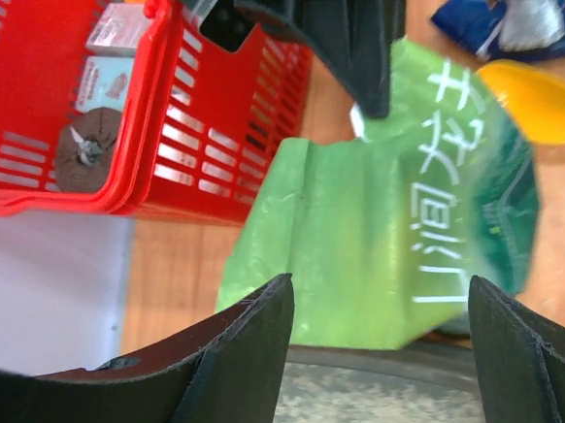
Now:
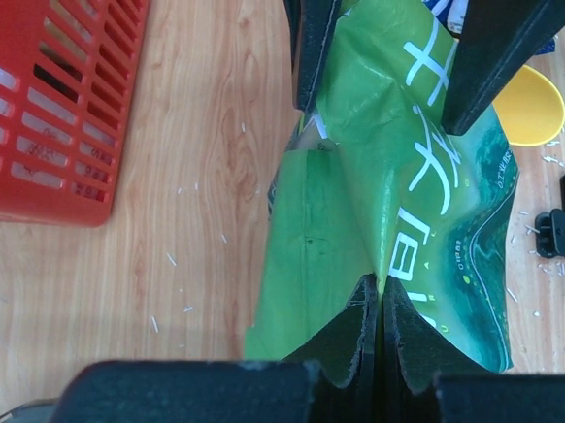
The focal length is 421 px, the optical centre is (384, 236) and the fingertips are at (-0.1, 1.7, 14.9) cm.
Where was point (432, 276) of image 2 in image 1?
[464, 227]
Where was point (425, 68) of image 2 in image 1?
[449, 87]
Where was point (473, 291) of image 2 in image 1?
[498, 238]
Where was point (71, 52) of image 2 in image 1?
[263, 121]
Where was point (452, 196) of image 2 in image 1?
[459, 171]
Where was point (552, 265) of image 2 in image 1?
out of view
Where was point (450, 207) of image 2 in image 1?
[461, 178]
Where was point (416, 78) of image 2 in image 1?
[444, 95]
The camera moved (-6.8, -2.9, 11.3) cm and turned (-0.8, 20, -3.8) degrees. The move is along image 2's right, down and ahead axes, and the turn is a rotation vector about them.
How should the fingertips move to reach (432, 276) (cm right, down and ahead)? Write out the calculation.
In image 1: (464, 227)
Lens distortion: small
Corrected for the turn = (464, 227) rotated by (0.8, -20, 3.8) degrees = (316, 222)
Shift in x = 316 - 432 = -116 px
Pixels from centre = 316 - 384 = -68 px
Depth = (focal length * move right - pixels from centre * move ahead) / shift = (421 * (-6.8) - (-68) * 11.3) / (-116) = (-2862.8 - (-768.4)) / (-116) = -2094.4 / (-116) = 18.1 cm
Right of the camera = (x - centre x) * depth / focal length = (432 - 384) * 18.1 / 421 = 2.1 cm
Down from the camera = (y - centre y) * depth / focal length = (276 - 236) * 18.1 / 421 = 1.7 cm
Offset = (right, down, depth) - fingertips = (2.1, 1.7, 18.1) - (-0.1, 1.7, 14.9) = (2.2, 0.0, 3.2) cm
If I closed now, would that point be between the fingertips? no
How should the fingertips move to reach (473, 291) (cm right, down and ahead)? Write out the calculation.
In image 1: (498, 238)
Lens distortion: small
Corrected for the turn = (498, 238) rotated by (0.8, -20, 3.8) degrees = (348, 235)
Shift in x = 348 - 473 = -125 px
Pixels from centre = 348 - 384 = -36 px
Depth = (focal length * move right - pixels from centre * move ahead) / shift = (421 * (-6.8) - (-36) * 11.3) / (-125) = (-2862.8 - (-406.8)) / (-125) = -2456 / (-125) = 19.6 cm
Right of the camera = (x - centre x) * depth / focal length = (473 - 384) * 19.6 / 421 = 4.1 cm
Down from the camera = (y - centre y) * depth / focal length = (291 - 236) * 19.6 / 421 = 2.6 cm
Offset = (right, down, depth) - fingertips = (4.1, 2.6, 19.6) - (-0.1, 1.7, 14.9) = (4.2, 0.9, 4.7) cm
If I closed now, would that point be between the fingertips? no
